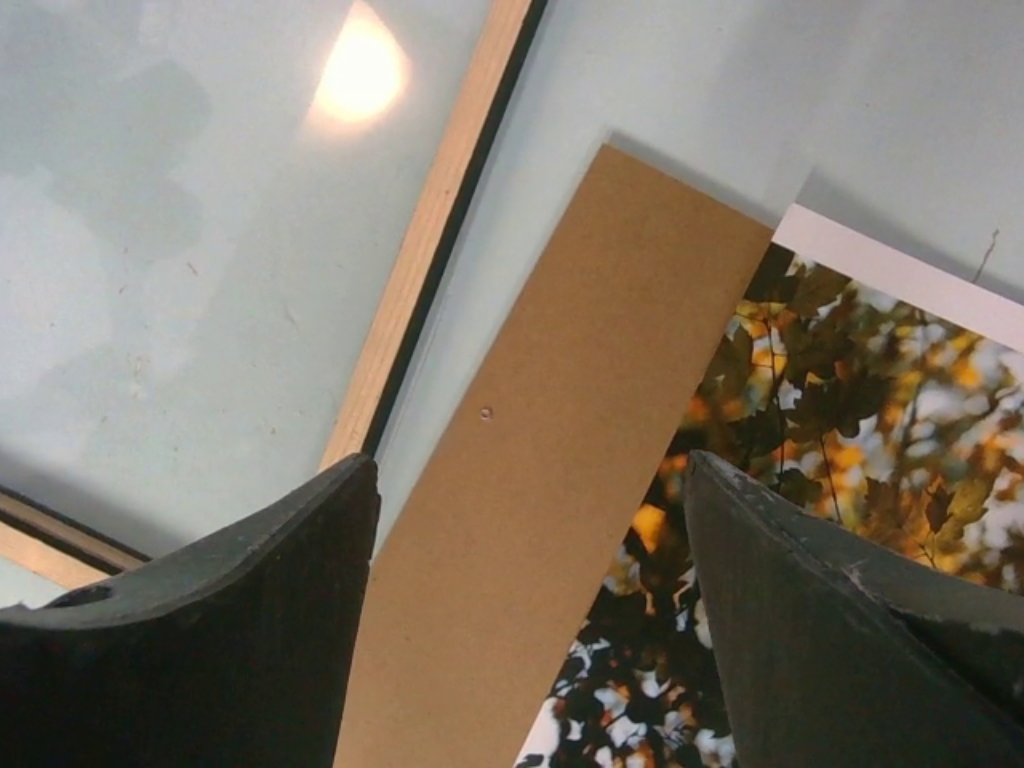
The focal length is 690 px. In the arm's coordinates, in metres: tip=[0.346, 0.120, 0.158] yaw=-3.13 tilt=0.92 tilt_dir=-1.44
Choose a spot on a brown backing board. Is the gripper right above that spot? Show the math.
Brown backing board: at (528, 492)
Where the gripper would land: (583, 437)
Error right in the picture ≈ -0.023 m
Error up in the picture ≈ -0.024 m
Picture right, in the arm's axes = (cos(yaw), sin(yaw)) = (cos(-3.13), sin(-3.13)) = (-1.000, -0.012)
Picture up, in the arm's axes = (-sin(yaw), cos(yaw)) = (0.012, -1.000)
Move = error right * picture right + error up * picture up = -0.023 * (-1.000, -0.012) + (-0.024) * (0.012, -1.000) = (0.023, 0.024) m
Target = tip + move = (0.346, 0.120) + (0.023, 0.024) = (0.369, 0.144) m
Length of the move = sqrt(0.023^2 + 0.024^2) = 0.033 m
Lined up (within 0.02 m)? 0.033 >= 0.02, so no
